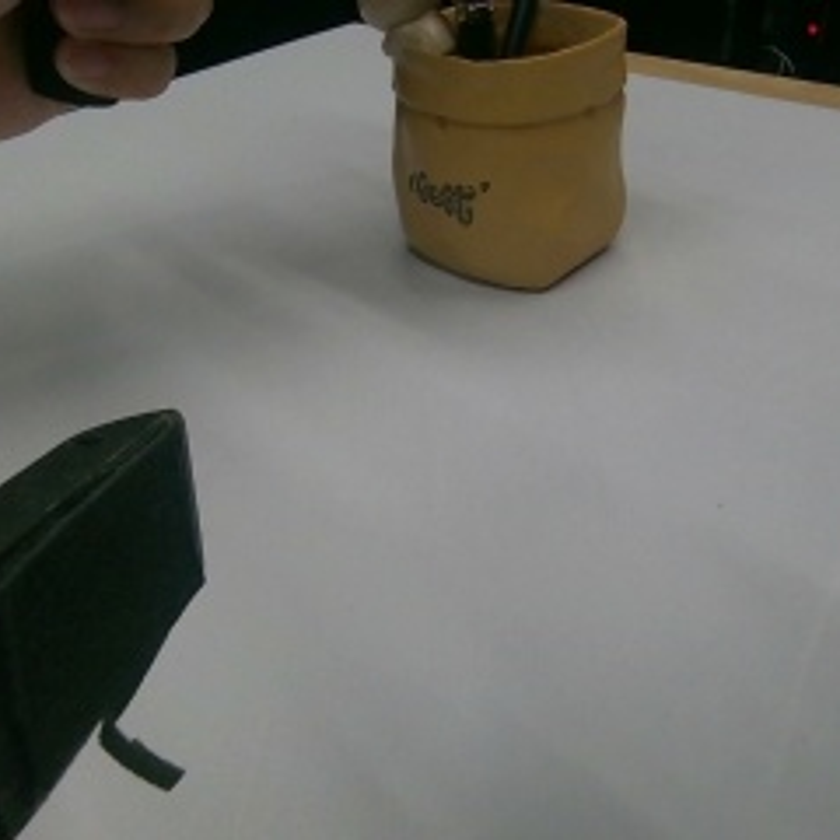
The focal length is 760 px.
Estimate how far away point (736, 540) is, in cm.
17.5
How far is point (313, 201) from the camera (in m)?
0.339
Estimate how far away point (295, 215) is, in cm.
32.7
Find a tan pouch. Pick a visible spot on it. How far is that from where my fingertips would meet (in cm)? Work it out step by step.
Where the fingertips would meet: pixel (565, 464), depth ≈ 11.2 cm
Tan pouch: pixel (509, 183), depth ≈ 23.9 cm
Forward = object depth - fingertip depth = 23.9 - 11.2 = 12.7 cm
Right of the fingertips ≈ -0.8 cm
Down from the fingertips ≈ -8.1 cm
Distance = sqrt(forward^2 + right^2 + down^2) = sqrt(12.7^2 + (-0.8)^2 + (-8.1)^2) = 15.1 cm
